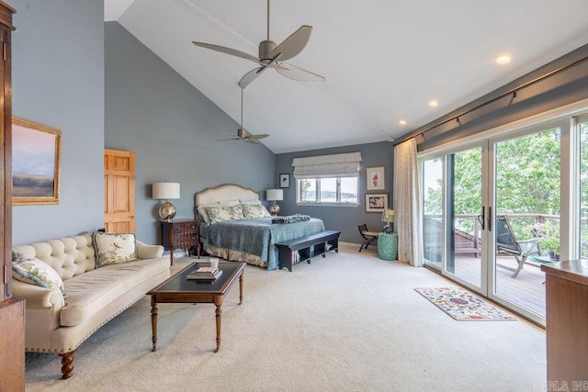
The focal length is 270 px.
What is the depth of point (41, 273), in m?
2.078
